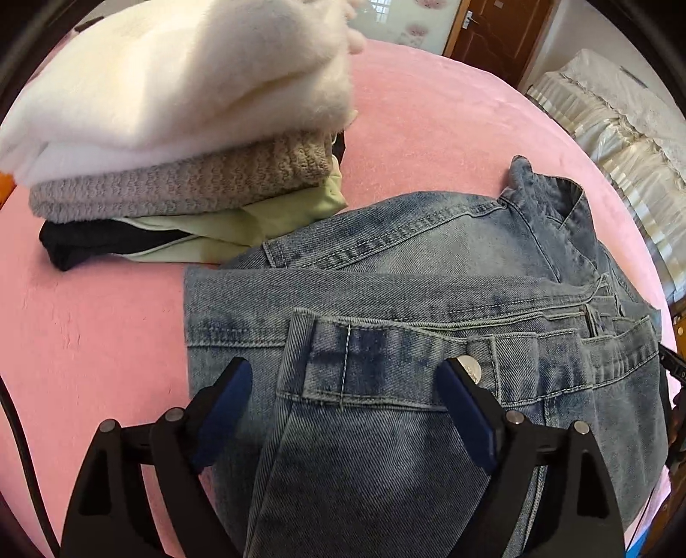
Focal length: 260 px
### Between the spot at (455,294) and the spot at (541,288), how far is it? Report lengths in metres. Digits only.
0.082

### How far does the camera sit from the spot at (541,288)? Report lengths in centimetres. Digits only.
14.5

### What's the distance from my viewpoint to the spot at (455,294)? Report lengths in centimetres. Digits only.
12.8

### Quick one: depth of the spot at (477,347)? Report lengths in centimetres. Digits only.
11.7

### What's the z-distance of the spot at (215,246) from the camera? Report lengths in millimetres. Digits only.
151

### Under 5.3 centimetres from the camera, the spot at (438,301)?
No

